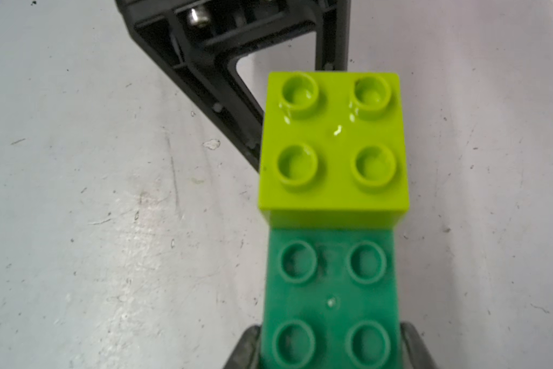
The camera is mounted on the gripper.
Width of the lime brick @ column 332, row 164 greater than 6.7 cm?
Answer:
no
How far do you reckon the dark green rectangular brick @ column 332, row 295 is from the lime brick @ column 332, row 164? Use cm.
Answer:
2.6 cm
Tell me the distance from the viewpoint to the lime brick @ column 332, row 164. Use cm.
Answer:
7.7 cm
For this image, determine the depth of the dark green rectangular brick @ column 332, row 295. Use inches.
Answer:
3.1 in
